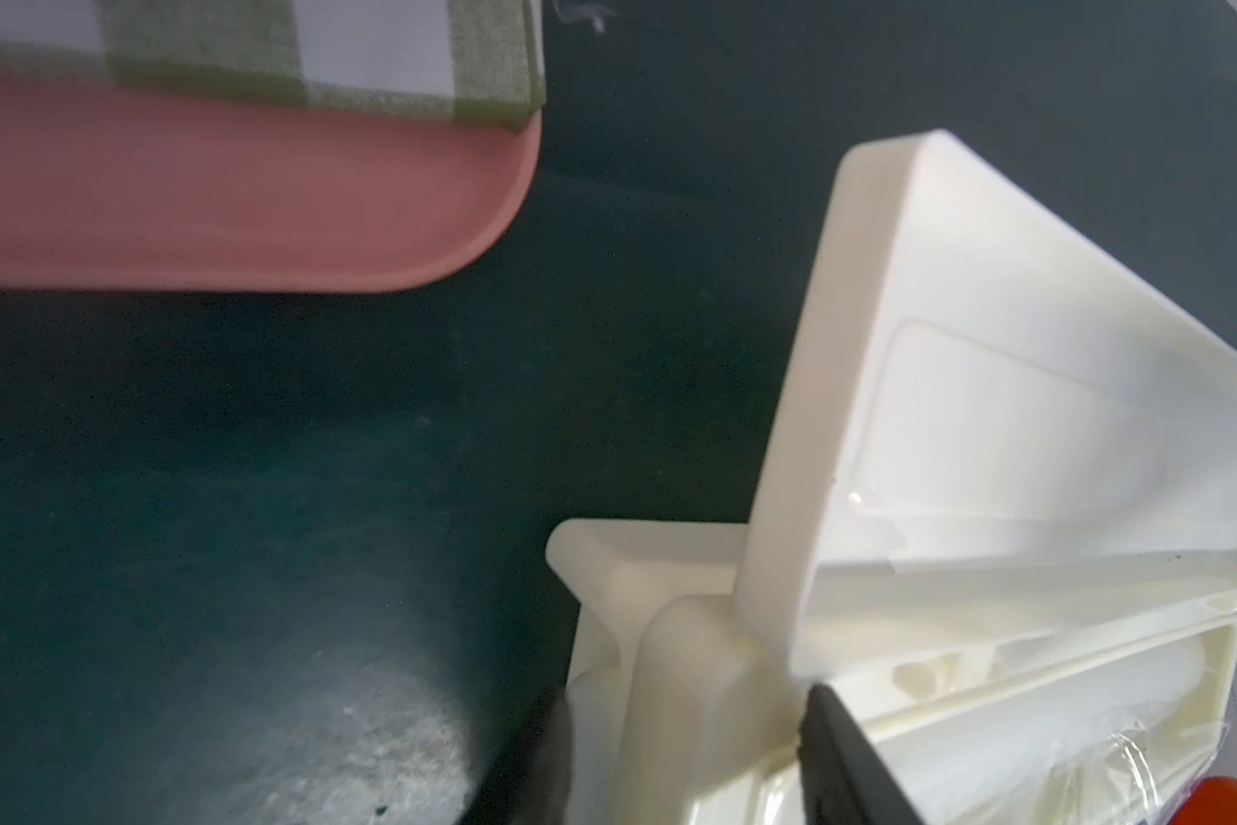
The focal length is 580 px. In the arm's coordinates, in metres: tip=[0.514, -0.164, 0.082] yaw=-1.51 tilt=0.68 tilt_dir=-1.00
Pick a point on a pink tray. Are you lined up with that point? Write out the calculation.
Pink tray: pixel (34, 185)
Spot straight below the gripper: (690, 731)
Offset right in the image ≈ -0.078 m
Offset up in the image ≈ 0.082 m
Image right, in the arm's axes = (cos(yaw), sin(yaw)) = (cos(-1.51), sin(-1.51)) = (0.061, -0.998)
Image up, in the arm's axes = (-sin(yaw), cos(yaw)) = (0.998, 0.061)
Move = offset right · image right + offset up · image up = -0.078 · (0.061, -0.998) + 0.082 · (0.998, 0.061) = (0.077, 0.083) m
New position = tip + move = (0.514, -0.164) + (0.077, 0.083) = (0.591, -0.081) m
Distance to move = √(0.077² + 0.083²) = 0.113 m
Lined up (within 0.02 m)? 0.113 ≥ 0.02, so no
